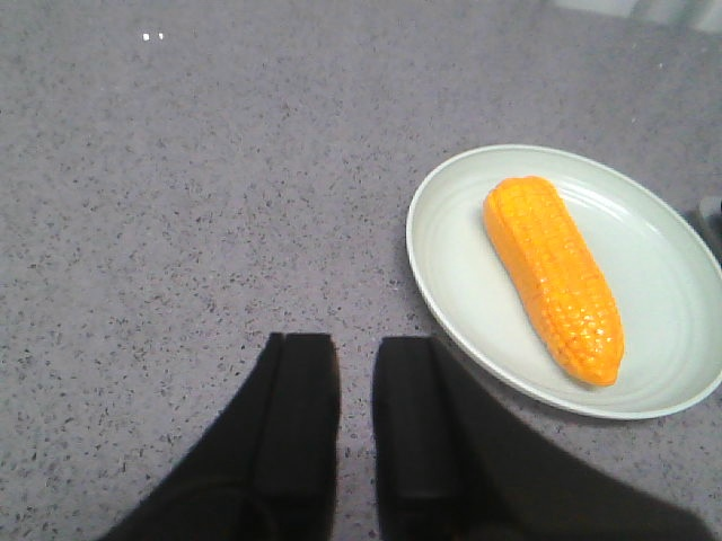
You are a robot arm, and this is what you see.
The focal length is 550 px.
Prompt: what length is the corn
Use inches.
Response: 5.1 inches

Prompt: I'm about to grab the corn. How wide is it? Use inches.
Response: 1.8 inches

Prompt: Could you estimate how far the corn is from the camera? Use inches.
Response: 11.6 inches

